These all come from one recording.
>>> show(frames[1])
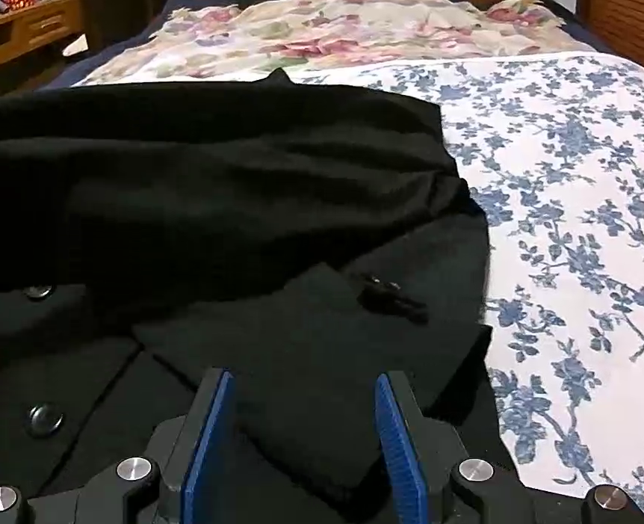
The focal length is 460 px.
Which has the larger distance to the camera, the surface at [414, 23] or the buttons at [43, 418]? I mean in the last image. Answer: I'd go with the surface at [414, 23].
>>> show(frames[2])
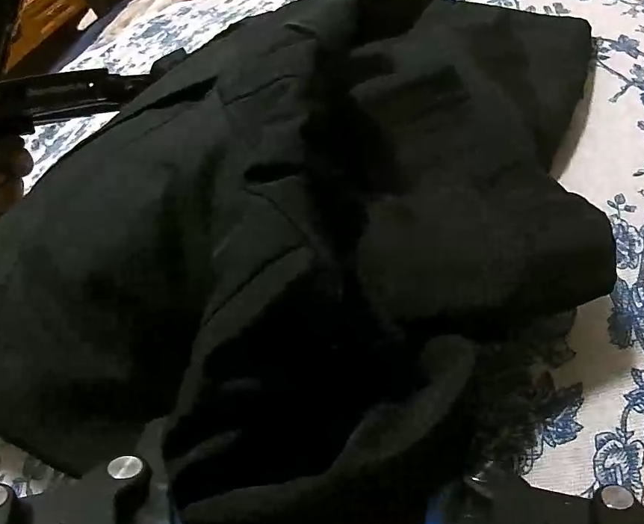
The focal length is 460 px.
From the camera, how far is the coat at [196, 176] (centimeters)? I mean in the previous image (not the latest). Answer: 25.7 centimetres or so.
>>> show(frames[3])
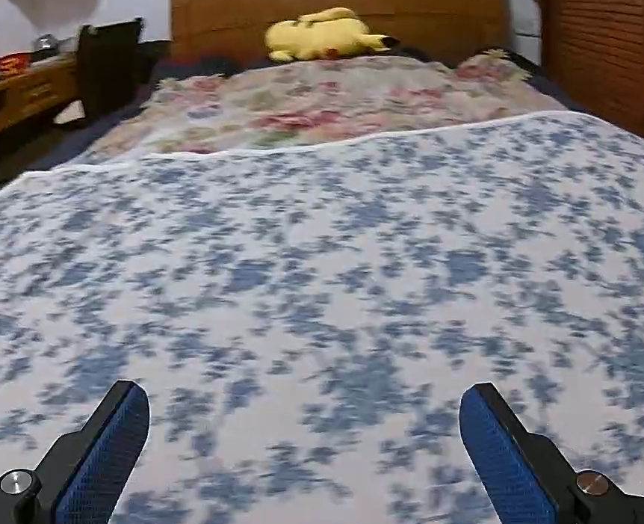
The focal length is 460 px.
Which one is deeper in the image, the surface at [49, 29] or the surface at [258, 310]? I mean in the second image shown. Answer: The surface at [49, 29] is further.
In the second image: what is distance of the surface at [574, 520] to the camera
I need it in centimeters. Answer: Somewhere near 6.4 centimetres.
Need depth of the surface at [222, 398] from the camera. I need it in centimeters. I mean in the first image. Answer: Maybe 10.3 centimetres.
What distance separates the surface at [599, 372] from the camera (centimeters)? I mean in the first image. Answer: Depth: 21.9 centimetres.
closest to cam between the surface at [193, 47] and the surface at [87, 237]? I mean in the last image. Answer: That would be the surface at [87, 237].
